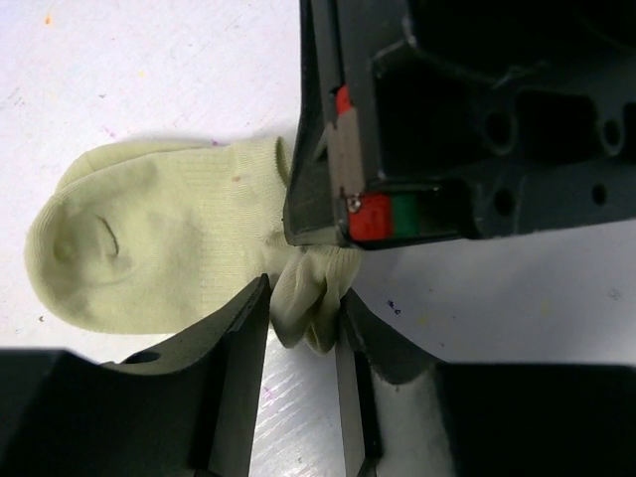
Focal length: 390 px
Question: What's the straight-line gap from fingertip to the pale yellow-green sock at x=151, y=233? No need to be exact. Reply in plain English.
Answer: I'd put it at 3 inches.

